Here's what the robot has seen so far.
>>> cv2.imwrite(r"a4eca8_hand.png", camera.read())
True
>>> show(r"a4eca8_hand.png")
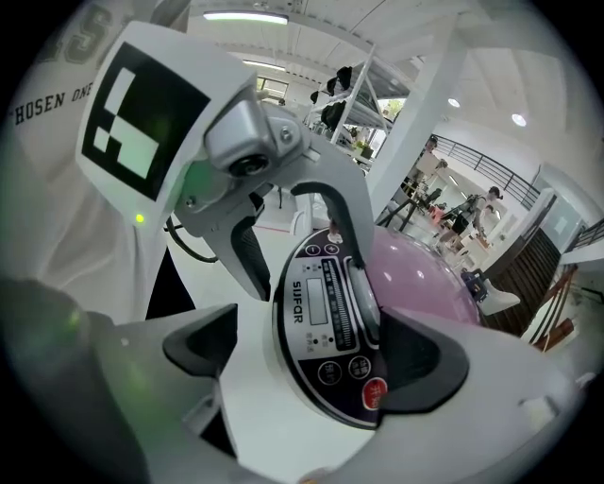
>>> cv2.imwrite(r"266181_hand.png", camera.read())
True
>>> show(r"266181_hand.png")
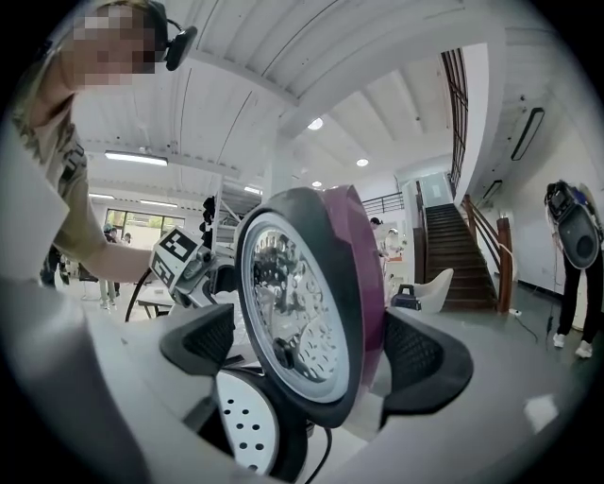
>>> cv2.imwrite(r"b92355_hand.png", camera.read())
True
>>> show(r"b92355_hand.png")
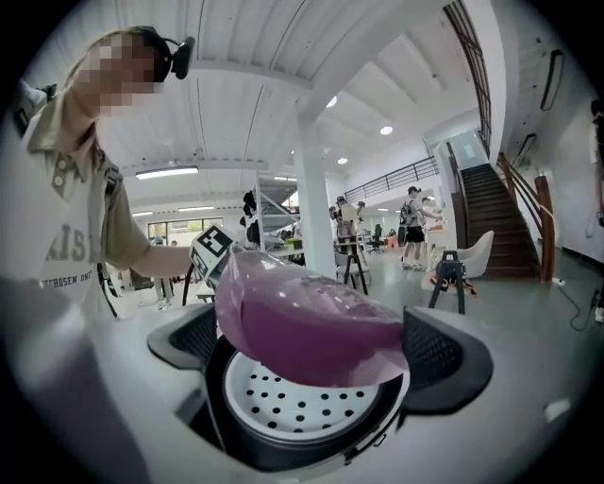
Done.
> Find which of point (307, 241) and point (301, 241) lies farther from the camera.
Point (301, 241)
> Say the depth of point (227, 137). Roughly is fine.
181 cm
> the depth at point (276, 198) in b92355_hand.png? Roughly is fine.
210 cm
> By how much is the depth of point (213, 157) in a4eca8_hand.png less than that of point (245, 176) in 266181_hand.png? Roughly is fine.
239 cm
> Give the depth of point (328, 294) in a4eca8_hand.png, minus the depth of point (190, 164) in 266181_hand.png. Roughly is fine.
-189 cm
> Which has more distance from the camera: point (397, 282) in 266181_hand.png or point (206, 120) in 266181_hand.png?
Point (397, 282) in 266181_hand.png
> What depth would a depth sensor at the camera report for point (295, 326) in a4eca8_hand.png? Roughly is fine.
9 cm
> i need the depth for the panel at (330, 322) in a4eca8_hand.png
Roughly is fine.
9 cm
